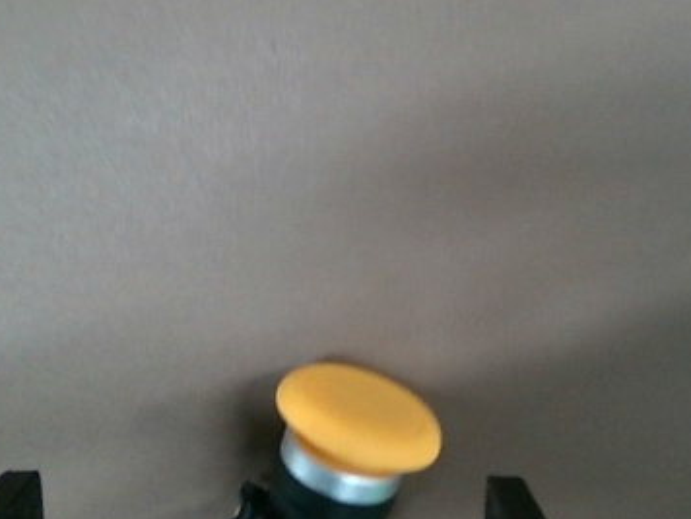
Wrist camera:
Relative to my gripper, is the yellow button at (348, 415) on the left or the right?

Right

